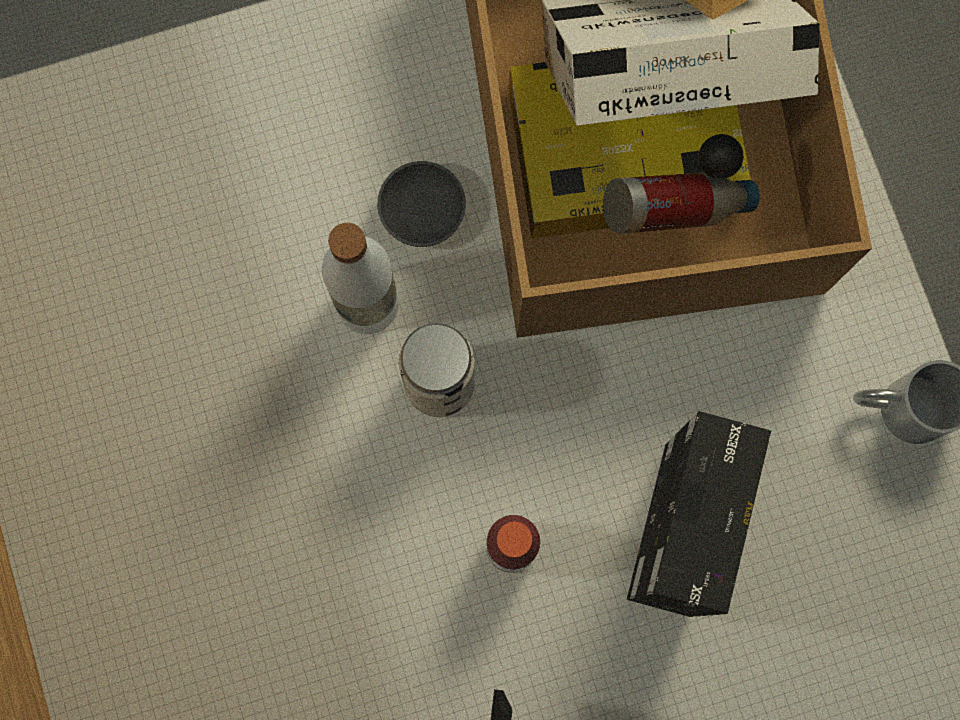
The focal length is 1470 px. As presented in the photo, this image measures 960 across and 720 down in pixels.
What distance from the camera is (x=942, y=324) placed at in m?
2.243

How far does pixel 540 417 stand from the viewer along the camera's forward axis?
1389mm

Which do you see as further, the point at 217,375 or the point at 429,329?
the point at 217,375

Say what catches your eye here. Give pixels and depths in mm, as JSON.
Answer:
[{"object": "jar", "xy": [437, 370], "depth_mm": 1258}, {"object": "mug", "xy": [925, 401], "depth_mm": 1388}]

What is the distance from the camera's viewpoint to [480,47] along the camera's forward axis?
1323mm

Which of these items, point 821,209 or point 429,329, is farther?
point 821,209

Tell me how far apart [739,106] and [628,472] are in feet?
1.242

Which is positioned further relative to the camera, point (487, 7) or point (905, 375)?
point (487, 7)

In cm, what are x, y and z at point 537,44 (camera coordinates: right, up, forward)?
(5.7, 31.3, 145.4)

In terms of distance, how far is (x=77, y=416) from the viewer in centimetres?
138.7

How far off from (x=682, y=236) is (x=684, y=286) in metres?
0.146

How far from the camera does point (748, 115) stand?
144.1 cm

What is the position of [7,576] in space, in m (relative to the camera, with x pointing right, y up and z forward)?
(-0.432, -0.198, 1.341)

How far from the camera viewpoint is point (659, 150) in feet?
4.494

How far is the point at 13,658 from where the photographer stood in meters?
1.285

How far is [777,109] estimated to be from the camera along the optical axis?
1.442 metres

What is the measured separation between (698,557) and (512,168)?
0.461 meters

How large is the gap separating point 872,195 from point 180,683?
80.4 cm
